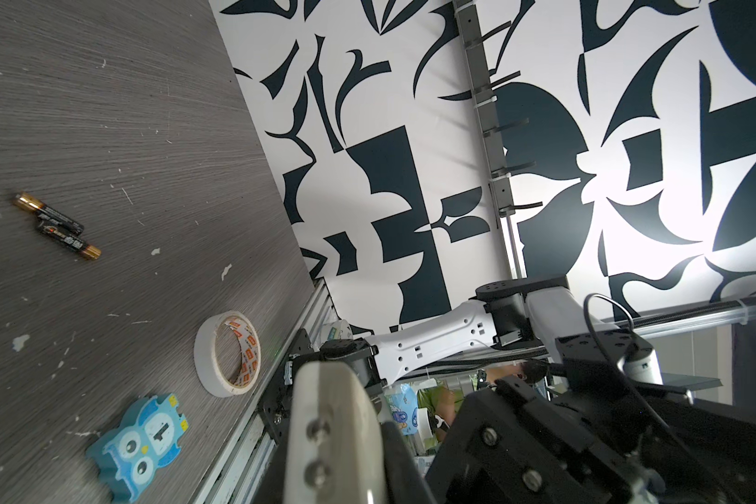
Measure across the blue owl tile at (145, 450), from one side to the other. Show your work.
True size ≈ 4.9 cm
Edge pixels: (120, 425), (162, 467)
Size in the image = √((162 - 120)² + (467 - 425)²) = 59 px
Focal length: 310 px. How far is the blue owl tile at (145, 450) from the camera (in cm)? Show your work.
Depth = focal length · true size / size in the image = 310 · 4.9 / 59 = 25.7 cm
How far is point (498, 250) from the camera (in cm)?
68.8
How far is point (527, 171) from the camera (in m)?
0.629
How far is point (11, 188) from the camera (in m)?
0.220
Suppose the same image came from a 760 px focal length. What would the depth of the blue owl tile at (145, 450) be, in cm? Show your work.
Depth = focal length · true size / size in the image = 760 · 4.9 / 59 = 63.1 cm
